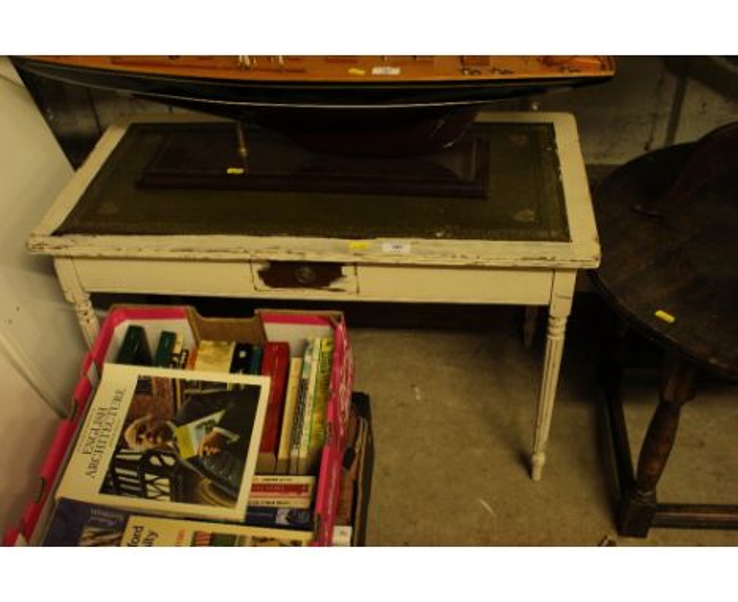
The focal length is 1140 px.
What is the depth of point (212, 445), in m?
1.755
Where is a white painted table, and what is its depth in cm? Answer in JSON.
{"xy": [346, 245], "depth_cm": 173.5}
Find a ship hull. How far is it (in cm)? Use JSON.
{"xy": [320, 104], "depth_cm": 177.9}
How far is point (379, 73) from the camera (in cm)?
175.4
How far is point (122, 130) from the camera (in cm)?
202.8
